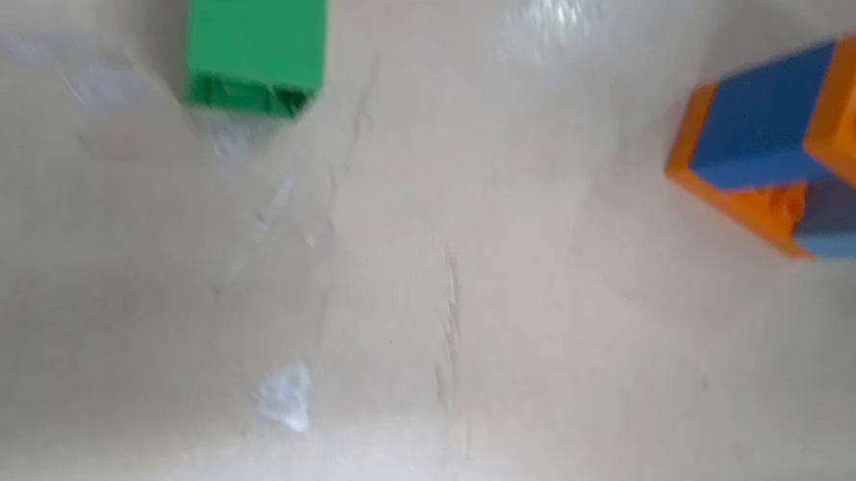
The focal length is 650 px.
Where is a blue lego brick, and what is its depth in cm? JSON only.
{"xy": [753, 143], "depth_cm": 18.9}
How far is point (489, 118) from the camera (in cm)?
19.6
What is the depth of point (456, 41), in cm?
19.4
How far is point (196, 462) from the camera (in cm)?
17.3
